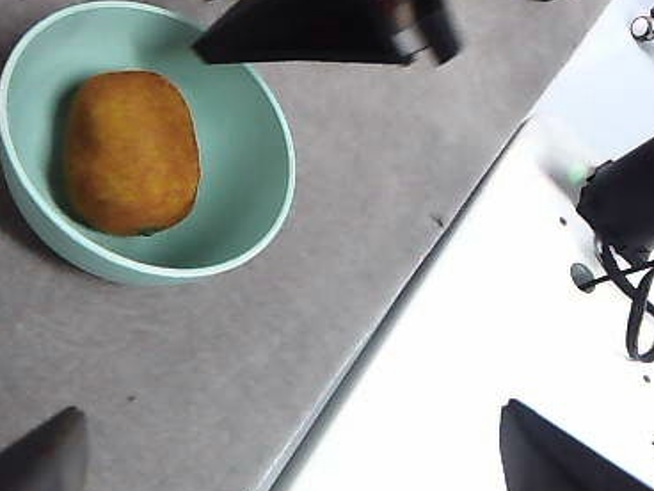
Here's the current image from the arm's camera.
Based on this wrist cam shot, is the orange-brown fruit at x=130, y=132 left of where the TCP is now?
Yes.

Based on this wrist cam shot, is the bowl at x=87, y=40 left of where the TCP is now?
Yes.

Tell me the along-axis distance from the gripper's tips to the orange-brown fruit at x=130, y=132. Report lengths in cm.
21 cm.

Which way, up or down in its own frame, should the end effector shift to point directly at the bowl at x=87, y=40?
Up.

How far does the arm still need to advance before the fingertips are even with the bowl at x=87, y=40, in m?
0.23 m.

